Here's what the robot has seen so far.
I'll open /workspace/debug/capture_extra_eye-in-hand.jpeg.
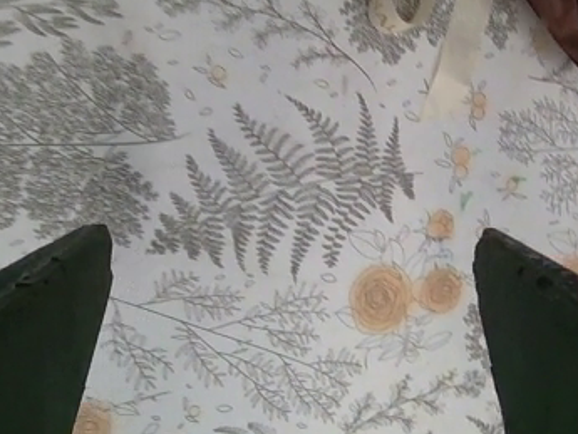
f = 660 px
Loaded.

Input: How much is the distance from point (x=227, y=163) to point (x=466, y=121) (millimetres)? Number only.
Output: 151
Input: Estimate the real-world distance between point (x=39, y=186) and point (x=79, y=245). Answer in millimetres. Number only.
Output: 204
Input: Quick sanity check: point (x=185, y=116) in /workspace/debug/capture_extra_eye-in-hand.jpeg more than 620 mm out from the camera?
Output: No
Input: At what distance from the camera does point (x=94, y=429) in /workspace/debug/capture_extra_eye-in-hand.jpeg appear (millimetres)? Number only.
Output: 340
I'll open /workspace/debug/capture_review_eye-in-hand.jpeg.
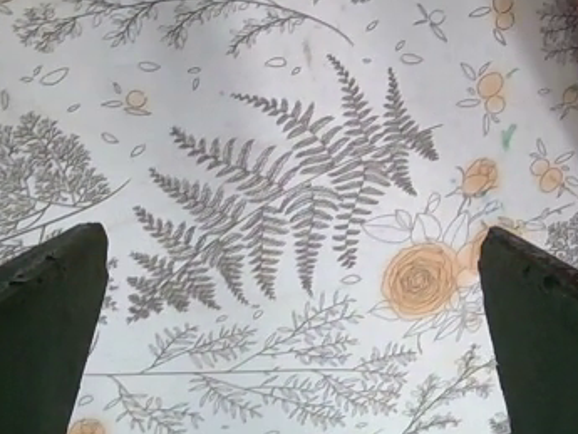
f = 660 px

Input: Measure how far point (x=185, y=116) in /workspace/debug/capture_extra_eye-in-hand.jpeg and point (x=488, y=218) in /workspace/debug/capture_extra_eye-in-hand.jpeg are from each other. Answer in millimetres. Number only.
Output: 198
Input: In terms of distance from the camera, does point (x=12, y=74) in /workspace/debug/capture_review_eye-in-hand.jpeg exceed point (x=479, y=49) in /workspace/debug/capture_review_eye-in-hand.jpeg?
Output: No
